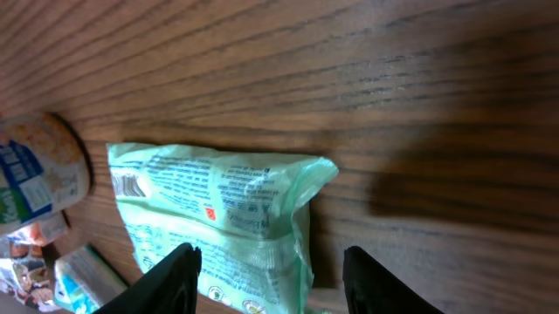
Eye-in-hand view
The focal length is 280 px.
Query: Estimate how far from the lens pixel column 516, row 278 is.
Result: Looking through the camera, pixel column 516, row 278 is about 91 millimeters away.
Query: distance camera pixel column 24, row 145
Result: The depth at pixel column 24, row 145 is 159 millimeters.
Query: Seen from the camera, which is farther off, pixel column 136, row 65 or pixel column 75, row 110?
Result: Checking pixel column 136, row 65 against pixel column 75, row 110, the farther from the camera turns out to be pixel column 75, row 110.
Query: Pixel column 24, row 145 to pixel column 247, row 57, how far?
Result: The vector from pixel column 24, row 145 to pixel column 247, row 57 has a length of 145 millimeters.
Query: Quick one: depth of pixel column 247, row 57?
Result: Pixel column 247, row 57 lies at roughly 108 millimeters from the camera.
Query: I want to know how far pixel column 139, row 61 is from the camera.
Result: The range from the camera to pixel column 139, row 61 is 135 millimeters.
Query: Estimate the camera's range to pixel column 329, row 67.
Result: The camera is separated from pixel column 329, row 67 by 96 millimeters.
